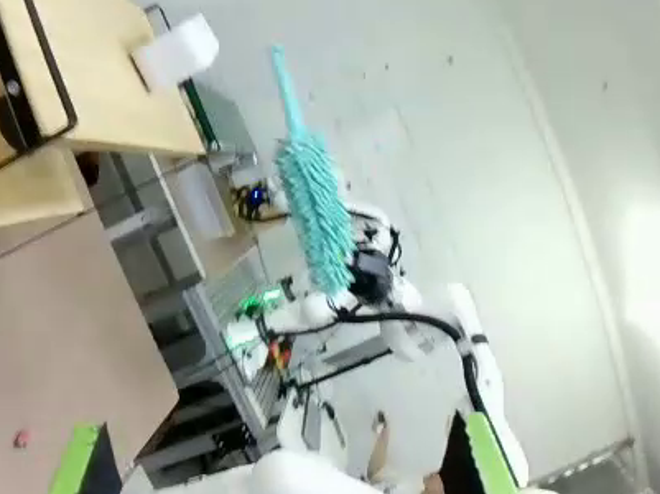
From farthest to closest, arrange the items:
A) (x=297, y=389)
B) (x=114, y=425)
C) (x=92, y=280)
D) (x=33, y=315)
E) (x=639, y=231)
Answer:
(x=639, y=231), (x=297, y=389), (x=92, y=280), (x=114, y=425), (x=33, y=315)

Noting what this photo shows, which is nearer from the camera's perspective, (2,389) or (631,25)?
(2,389)

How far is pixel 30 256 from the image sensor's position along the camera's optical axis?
0.836 metres

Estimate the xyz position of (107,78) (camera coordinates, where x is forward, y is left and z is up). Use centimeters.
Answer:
(45.5, 18.0, 14.1)

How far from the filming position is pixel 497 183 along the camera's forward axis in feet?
12.244

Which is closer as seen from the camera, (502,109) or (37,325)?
(37,325)

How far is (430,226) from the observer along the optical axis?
3.763 metres

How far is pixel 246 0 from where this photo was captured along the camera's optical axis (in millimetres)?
3482

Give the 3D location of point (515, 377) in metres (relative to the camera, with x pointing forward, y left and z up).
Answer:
(3.951, -1.302, -0.889)

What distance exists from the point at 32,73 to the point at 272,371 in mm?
2321

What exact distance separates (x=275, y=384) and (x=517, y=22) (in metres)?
2.482

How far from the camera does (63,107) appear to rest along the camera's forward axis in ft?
1.053

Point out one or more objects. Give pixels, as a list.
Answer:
- duster (311,200)

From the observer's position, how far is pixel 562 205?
12.359 ft

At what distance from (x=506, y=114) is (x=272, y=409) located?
240.5 cm

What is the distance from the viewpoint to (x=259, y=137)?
11.970ft

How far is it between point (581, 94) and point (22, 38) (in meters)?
3.116

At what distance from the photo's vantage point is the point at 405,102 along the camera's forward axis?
11.912ft
